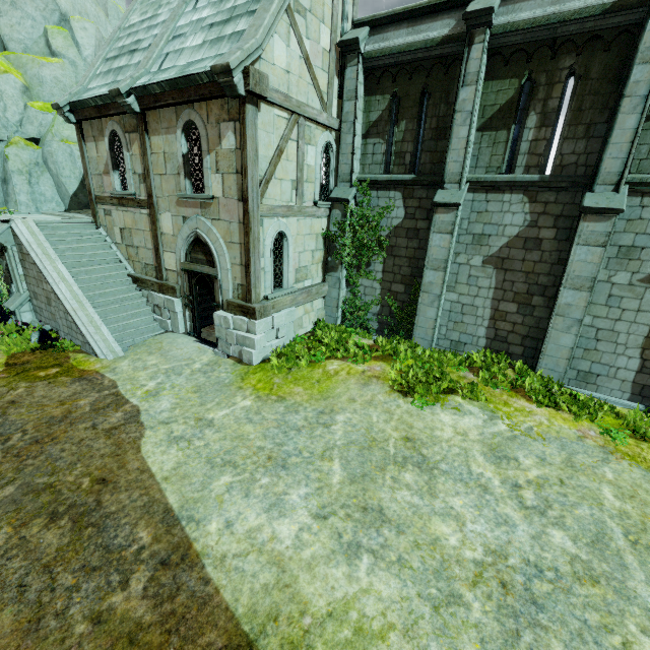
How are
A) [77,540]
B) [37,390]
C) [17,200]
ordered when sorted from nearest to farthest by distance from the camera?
[77,540] → [37,390] → [17,200]

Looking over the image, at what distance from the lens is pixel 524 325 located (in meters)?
9.84

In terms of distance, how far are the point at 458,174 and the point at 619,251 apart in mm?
4641

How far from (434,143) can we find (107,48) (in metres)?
12.2

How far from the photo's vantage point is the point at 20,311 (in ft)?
38.4

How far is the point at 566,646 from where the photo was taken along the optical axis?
385 cm

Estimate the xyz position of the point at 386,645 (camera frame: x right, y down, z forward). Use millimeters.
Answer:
(720, 3757, 3811)

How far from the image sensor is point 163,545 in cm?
485

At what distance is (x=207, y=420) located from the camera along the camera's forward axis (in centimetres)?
750

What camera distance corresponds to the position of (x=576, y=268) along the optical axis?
8.53 meters

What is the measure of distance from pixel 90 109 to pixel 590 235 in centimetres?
1560

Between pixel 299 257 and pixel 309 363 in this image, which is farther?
pixel 299 257

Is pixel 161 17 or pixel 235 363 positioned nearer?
pixel 235 363

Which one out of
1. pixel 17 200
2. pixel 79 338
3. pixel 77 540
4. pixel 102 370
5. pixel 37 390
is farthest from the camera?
pixel 17 200

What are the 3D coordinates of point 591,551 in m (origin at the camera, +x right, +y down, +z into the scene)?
(3.95, 3.36, 4.82)

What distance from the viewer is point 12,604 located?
4.13m

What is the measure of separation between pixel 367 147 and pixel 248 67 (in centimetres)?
508

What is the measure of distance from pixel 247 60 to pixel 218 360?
25.8 ft

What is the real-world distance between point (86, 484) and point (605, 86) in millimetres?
14125

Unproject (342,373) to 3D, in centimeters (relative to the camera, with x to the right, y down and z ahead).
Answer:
(51, 140, 940)

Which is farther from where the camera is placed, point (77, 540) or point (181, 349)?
point (181, 349)

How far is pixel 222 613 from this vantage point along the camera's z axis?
13.3 ft

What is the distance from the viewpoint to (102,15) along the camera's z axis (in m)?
18.2
